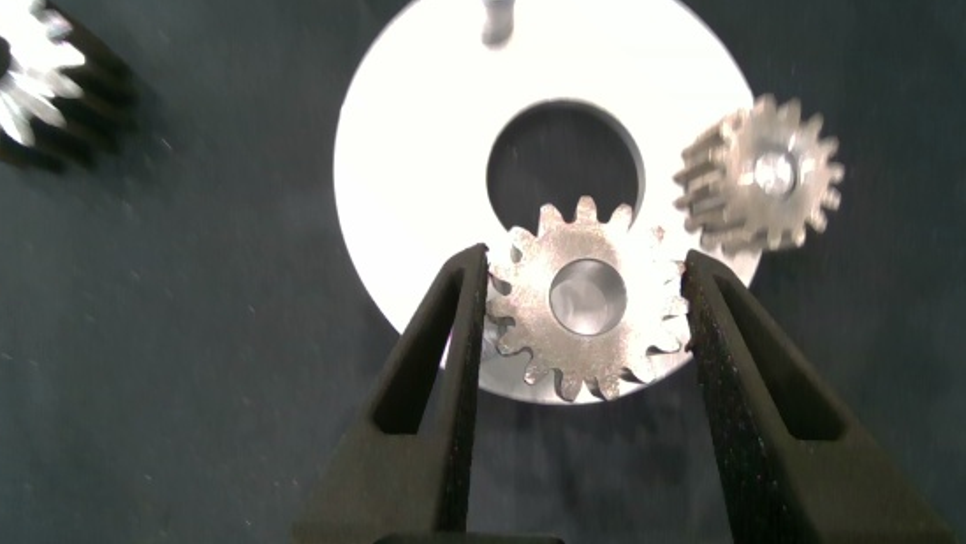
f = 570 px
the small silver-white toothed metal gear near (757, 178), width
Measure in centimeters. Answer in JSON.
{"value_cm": 4.5}
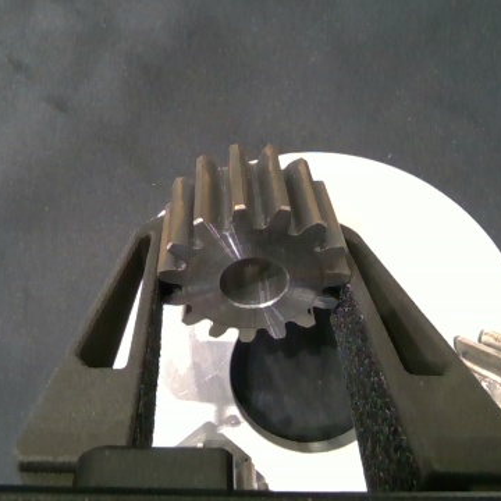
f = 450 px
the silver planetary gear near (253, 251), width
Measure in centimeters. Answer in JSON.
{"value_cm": 4.1}
